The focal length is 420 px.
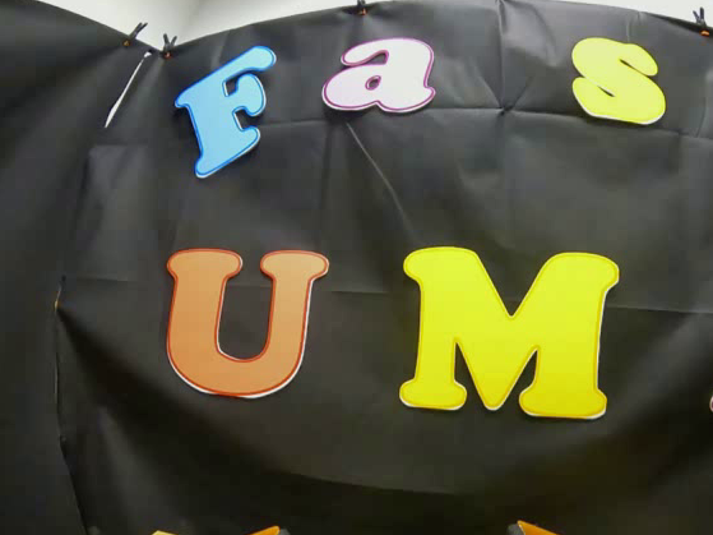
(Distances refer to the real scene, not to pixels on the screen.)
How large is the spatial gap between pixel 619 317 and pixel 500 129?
1.337 feet

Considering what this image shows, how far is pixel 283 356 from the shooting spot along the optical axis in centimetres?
65.1

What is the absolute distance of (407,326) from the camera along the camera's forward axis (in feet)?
2.060

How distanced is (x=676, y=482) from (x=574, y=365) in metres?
0.358

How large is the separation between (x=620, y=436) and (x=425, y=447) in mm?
333

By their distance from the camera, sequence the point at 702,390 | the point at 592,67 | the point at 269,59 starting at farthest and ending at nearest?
the point at 269,59 > the point at 592,67 > the point at 702,390

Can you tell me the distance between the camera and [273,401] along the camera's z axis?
634 millimetres

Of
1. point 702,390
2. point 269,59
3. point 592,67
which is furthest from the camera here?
point 269,59

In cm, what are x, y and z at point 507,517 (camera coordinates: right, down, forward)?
(24.9, 46.7, 52.7)

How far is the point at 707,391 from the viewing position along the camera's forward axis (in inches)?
18.97

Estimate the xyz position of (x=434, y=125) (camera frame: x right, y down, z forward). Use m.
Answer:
(0.127, -0.289, 0.676)

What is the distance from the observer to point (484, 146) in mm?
649

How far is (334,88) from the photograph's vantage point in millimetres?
727

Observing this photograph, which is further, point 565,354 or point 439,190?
point 439,190

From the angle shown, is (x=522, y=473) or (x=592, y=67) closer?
(x=522, y=473)

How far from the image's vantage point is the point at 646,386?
1.681ft

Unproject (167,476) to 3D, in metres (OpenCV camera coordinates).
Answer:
(-0.386, 0.433, 0.637)

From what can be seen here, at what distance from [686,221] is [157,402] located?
102.9cm

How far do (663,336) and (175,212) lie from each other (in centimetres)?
91.7

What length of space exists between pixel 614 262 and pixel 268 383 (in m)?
0.614

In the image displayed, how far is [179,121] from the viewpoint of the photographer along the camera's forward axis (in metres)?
0.793

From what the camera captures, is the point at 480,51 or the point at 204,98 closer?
the point at 480,51

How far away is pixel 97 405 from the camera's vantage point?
67.8 cm
